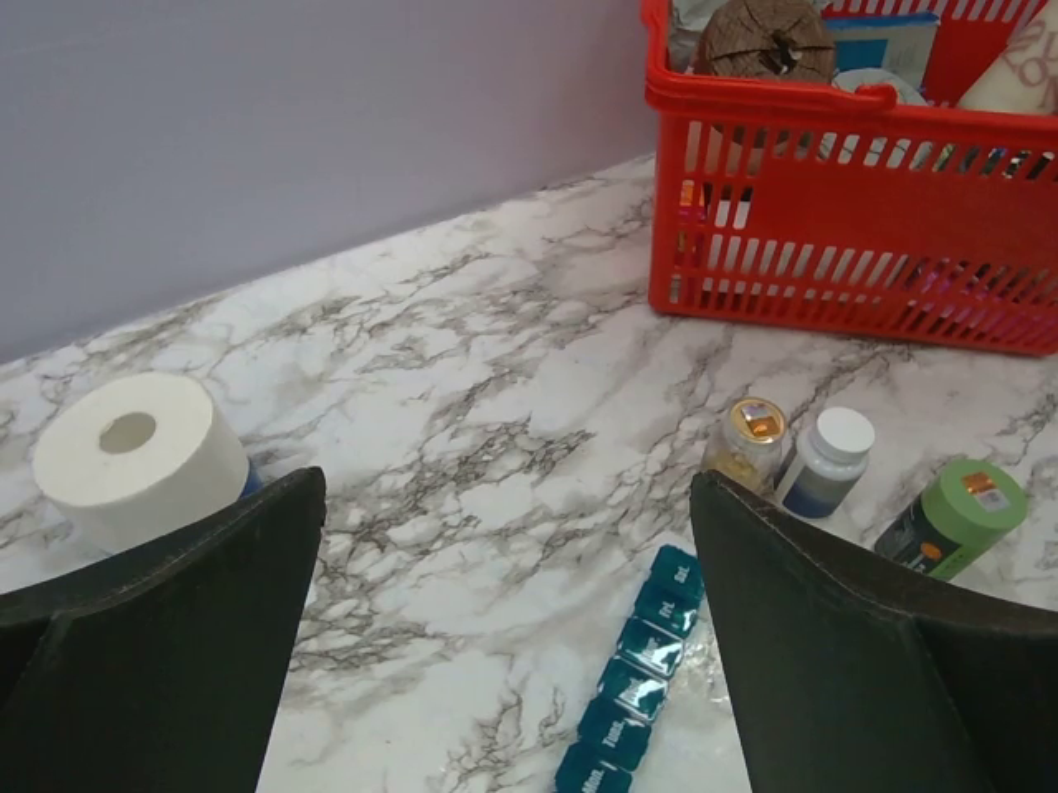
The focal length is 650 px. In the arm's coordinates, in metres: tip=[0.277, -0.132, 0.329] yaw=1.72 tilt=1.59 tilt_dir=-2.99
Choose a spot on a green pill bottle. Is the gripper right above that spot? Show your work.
Green pill bottle: at (971, 504)
Where the gripper would land: (518, 776)
Offset right in the picture ≈ 0.269 m
Offset up in the picture ≈ 0.121 m
Picture right, in the arm's axes = (cos(yaw), sin(yaw)) = (cos(1.72), sin(1.72)) = (-0.149, 0.989)
Picture up, in the arm's axes = (-sin(yaw), cos(yaw)) = (-0.989, -0.149)
Move = offset right × picture right + offset up × picture up = 0.269 × (-0.149, 0.989) + 0.121 × (-0.989, -0.149) = (-0.160, 0.248) m
New position = tip + move = (0.277, -0.132) + (-0.160, 0.248) = (0.117, 0.116) m
Distance to move = √((-0.160)² + 0.248²) = 0.295 m
Lined up (within 0.02 m)? 0.295 ≥ 0.02, so no
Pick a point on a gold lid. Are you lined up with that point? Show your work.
Gold lid: at (757, 420)
Where the gripper would land: (518, 776)
Offset right in the picture ≈ 0.158 m
Offset up in the picture ≈ 0.192 m
Picture right, in the arm's axes = (cos(yaw), sin(yaw)) = (cos(1.72), sin(1.72)) = (-0.149, 0.989)
Picture up, in the arm's axes = (-sin(yaw), cos(yaw)) = (-0.989, -0.149)
Move = offset right × picture right + offset up × picture up = 0.158 × (-0.149, 0.989) + 0.192 × (-0.989, -0.149) = (-0.213, 0.128) m
New position = tip + move = (0.277, -0.132) + (-0.213, 0.128) = (0.064, -0.004) m
Distance to move = √((-0.213)² + 0.128²) = 0.249 m
Lined up (within 0.02 m)? 0.249 ≥ 0.02, so no
